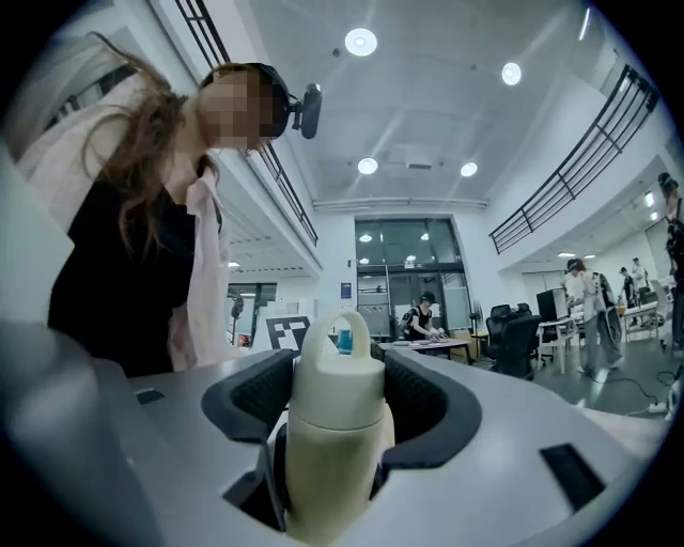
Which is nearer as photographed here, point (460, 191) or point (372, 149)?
point (372, 149)

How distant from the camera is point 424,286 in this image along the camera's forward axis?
4.479 metres

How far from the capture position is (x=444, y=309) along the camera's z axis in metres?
4.170

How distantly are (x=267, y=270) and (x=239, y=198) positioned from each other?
3.610 m

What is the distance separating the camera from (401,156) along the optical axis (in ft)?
12.302

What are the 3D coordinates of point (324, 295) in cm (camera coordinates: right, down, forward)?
(-41.8, 67.9, 450.0)

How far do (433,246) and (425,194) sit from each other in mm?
1809

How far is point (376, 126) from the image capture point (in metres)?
3.130

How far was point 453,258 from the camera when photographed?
15.242 feet

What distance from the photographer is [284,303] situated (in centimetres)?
419.9

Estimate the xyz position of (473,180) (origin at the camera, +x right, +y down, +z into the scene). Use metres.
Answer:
(4.377, -2.971, 3.909)

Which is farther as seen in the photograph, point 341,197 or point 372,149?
point 341,197

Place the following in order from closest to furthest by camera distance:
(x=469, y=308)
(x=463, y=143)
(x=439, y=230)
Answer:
(x=463, y=143)
(x=469, y=308)
(x=439, y=230)

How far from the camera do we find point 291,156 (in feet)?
11.211

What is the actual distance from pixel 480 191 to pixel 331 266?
5788mm

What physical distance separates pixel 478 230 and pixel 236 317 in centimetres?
687.4

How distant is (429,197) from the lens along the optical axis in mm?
4900
